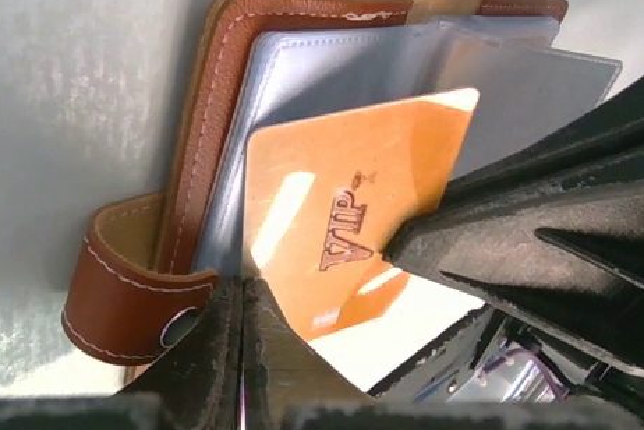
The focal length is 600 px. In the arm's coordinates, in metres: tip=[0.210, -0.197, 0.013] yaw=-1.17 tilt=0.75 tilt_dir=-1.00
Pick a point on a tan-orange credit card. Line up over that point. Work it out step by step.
Tan-orange credit card: pixel (351, 168)
Where the gripper would land: (221, 271)
Error right in the picture ≈ 0.025 m
Error up in the picture ≈ 0.031 m
Picture right, in the arm's axes = (cos(yaw), sin(yaw)) = (cos(-1.17), sin(-1.17)) = (0.390, -0.921)
Picture up, in the arm's axes = (-sin(yaw), cos(yaw)) = (0.921, 0.390)
Move = error right · picture right + error up · picture up = 0.025 · (0.390, -0.921) + 0.031 · (0.921, 0.390) = (0.038, -0.011) m
Goal = tip + move = (0.210, -0.197) + (0.038, -0.011) = (0.248, -0.208) m
Distance to move = √(0.038² + (-0.011)²) = 0.040 m
Lined up before moving (within 0.02 m)? 0.040 ≥ 0.02, so no
